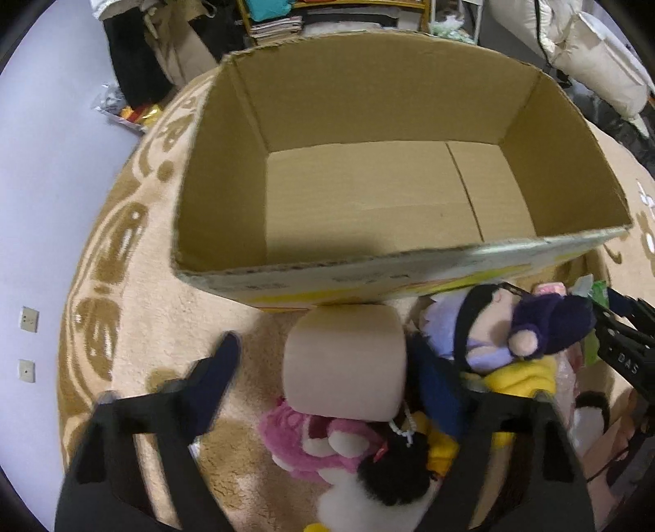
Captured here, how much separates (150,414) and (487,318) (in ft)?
0.47

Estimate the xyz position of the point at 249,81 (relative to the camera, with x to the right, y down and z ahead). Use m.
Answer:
(-0.049, -0.122, 0.128)

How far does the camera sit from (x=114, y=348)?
178 mm

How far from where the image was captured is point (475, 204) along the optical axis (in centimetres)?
18.1

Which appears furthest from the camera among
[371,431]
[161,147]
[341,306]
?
[161,147]

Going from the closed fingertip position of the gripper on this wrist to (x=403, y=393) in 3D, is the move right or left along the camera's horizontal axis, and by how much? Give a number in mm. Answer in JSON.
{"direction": "right", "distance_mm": 33}

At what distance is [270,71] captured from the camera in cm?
12.3

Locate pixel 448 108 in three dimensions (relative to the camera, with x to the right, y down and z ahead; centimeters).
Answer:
(10.2, -13.1, 16.0)

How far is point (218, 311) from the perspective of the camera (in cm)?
18.0

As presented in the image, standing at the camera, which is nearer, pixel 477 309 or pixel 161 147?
pixel 477 309

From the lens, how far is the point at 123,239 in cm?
21.7

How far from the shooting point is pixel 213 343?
17.2 centimetres

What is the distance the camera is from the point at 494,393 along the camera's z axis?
6.1cm

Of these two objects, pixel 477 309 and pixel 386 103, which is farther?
pixel 386 103

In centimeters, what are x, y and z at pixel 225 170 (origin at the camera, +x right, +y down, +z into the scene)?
(-5.1, -5.0, 11.6)

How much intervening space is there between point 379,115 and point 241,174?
4.70 inches

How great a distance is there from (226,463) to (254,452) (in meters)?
0.03

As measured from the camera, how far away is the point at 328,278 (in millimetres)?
79

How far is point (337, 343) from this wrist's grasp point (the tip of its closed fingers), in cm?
3.2

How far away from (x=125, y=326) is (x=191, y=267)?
18.9 centimetres

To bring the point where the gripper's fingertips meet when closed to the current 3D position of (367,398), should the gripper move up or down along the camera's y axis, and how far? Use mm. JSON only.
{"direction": "down", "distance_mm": 18}

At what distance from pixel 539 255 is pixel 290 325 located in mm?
157

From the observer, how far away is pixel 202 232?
0.09 meters

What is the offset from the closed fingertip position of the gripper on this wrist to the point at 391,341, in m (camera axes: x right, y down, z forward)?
(0.028, -0.004, -0.032)

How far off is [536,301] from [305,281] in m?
0.11

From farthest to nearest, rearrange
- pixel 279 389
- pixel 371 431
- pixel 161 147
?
pixel 161 147, pixel 279 389, pixel 371 431

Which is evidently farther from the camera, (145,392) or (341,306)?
(145,392)
